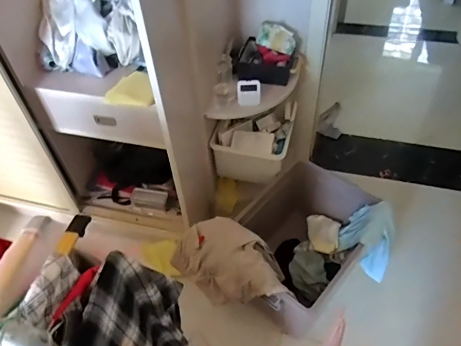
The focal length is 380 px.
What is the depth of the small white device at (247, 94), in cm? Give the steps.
Edges: (248, 80), (248, 106)
True size ≈ 8.4 cm
Size in pixels = 106 - 80 = 26 px
Distance from the camera = focal length * true size / size in pixels = 380 * 8.4 / 26 = 122.8 cm
